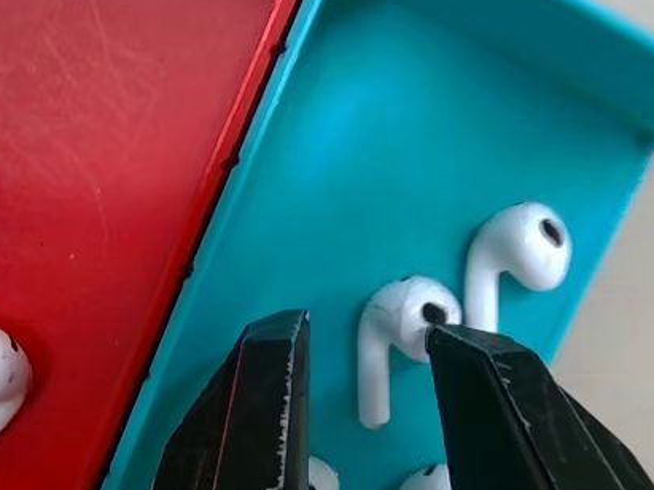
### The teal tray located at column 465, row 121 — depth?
Approximately 12.4 cm.

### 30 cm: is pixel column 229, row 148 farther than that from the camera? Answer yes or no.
No

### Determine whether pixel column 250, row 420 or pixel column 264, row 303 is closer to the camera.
Pixel column 250, row 420 is in front.

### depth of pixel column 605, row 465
That's 6.5 cm.

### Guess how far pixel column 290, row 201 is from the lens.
The camera is 12.1 cm from pixel column 290, row 201.

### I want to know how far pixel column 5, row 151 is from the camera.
Roughly 11.4 cm.

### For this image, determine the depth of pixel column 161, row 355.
Looks like 10.1 cm.

